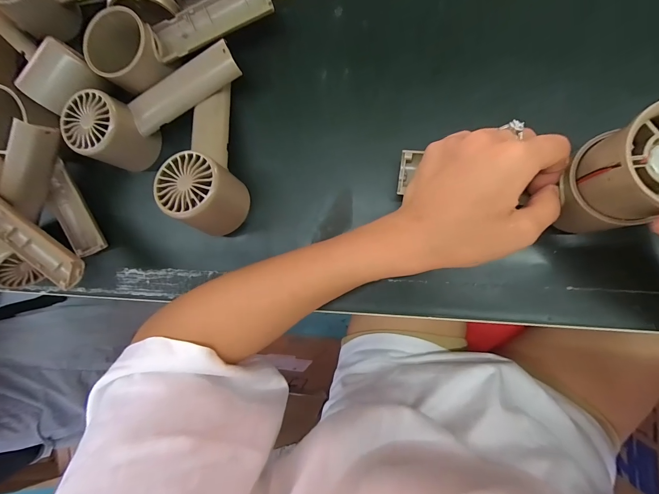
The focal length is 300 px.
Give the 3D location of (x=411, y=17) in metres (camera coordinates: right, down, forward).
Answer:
(0.070, -0.195, 0.254)

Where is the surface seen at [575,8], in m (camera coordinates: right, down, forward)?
(0.187, -0.182, 0.227)

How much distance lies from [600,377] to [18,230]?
0.645m

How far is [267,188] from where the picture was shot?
271 mm

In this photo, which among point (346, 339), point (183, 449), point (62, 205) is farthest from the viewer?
point (346, 339)

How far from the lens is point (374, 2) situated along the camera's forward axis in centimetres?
25.8

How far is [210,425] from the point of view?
0.607 ft

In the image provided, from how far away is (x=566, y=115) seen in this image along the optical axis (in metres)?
0.238

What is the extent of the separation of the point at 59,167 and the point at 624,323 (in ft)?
1.625

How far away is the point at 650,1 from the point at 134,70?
0.405 m

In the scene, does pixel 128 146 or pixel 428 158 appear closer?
pixel 428 158

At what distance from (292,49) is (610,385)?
20.59 inches

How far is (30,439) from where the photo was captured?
0.516 m

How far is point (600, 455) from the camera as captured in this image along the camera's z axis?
0.346 metres

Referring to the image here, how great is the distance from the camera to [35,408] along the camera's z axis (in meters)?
0.513

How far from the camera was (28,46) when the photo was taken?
11.18 inches

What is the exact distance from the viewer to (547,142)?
0.165 m

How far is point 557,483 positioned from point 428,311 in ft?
0.695

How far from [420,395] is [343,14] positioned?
38.0 cm

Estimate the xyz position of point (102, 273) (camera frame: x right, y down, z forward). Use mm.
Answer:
(-231, 27, 304)

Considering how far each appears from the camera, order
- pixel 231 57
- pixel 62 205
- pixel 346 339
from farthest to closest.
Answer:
pixel 346 339 > pixel 62 205 > pixel 231 57

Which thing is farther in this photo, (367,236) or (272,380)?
(272,380)

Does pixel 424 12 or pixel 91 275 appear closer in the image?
pixel 424 12
